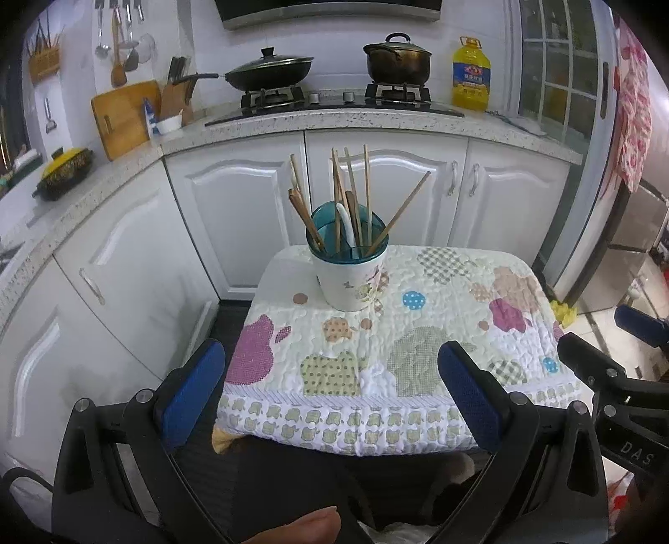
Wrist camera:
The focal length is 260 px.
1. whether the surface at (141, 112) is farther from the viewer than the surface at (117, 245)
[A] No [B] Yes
[B]
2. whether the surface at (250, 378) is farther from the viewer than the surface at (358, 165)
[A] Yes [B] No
[B]
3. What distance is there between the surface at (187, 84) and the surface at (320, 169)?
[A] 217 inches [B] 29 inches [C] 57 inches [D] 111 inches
[B]
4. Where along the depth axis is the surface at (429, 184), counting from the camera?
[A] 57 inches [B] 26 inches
[B]
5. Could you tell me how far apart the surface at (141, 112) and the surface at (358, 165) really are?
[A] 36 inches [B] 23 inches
[A]
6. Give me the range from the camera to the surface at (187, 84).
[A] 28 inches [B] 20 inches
[A]
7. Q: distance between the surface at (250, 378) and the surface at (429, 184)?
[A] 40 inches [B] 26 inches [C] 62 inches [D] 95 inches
[B]
